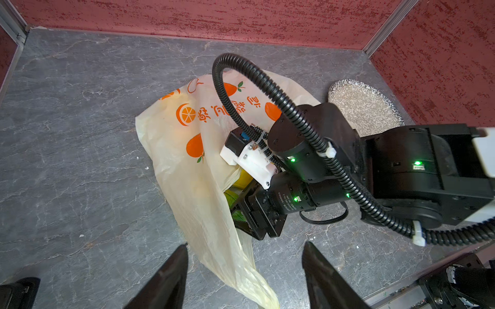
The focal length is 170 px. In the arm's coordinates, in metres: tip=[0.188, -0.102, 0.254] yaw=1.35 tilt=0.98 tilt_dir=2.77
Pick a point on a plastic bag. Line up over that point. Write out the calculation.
Plastic bag: at (187, 160)
Where the gripper would land: (214, 252)
Gap right in the picture ≈ -0.058 m
Gap up in the picture ≈ 0.115 m
Picture right, in the arm's axes = (cos(yaw), sin(yaw)) = (cos(1.35), sin(1.35)) = (0.219, 0.976)
Picture up, in the arm's axes = (-sin(yaw), cos(yaw)) = (-0.976, 0.219)
Move = gap right * picture right + gap up * picture up = -0.058 * (0.219, 0.976) + 0.115 * (-0.976, 0.219) = (-0.125, -0.031) m
New position = tip + move = (0.188, -0.102) + (-0.125, -0.031) = (0.063, -0.133) m
Distance to move = sqrt((-0.125)^2 + (-0.031)^2) = 0.129 m
Lined up before moving (within 0.02 m)? 0.129 >= 0.02, so no
